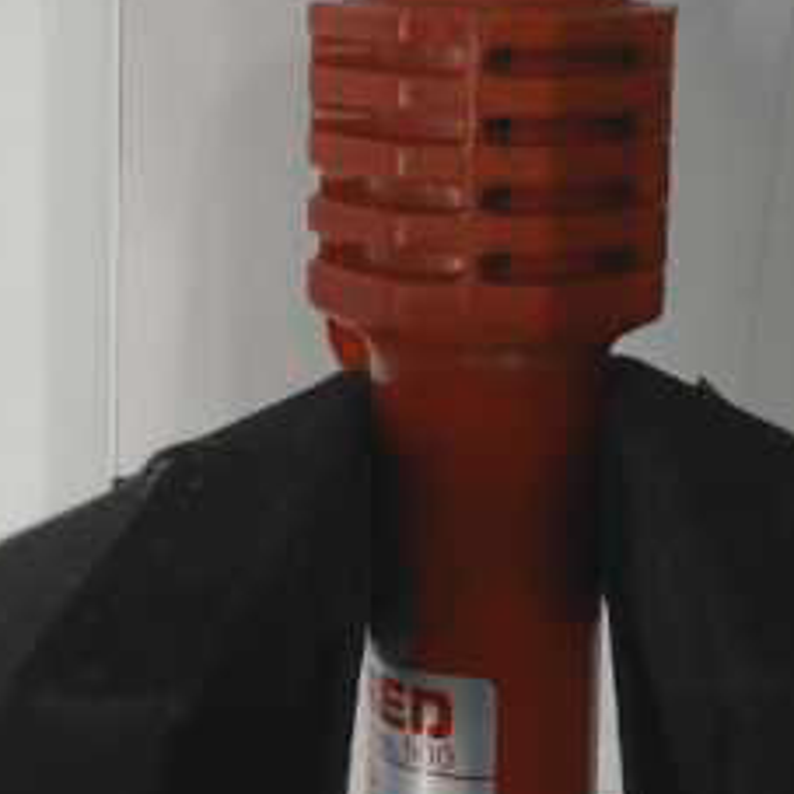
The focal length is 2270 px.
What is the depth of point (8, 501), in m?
0.225
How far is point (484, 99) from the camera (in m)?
0.145
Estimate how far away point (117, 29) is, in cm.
19.5
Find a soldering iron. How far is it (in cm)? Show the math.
Location: (480, 603)
Edge pixels: (309, 269), (662, 269)
Size in pixels = 662 - 309 = 353 px
Real size: about 2.4 cm
Distance from the camera = focal length * real size / size in pixels = 2270 * 2.4 / 353 = 15.4 cm
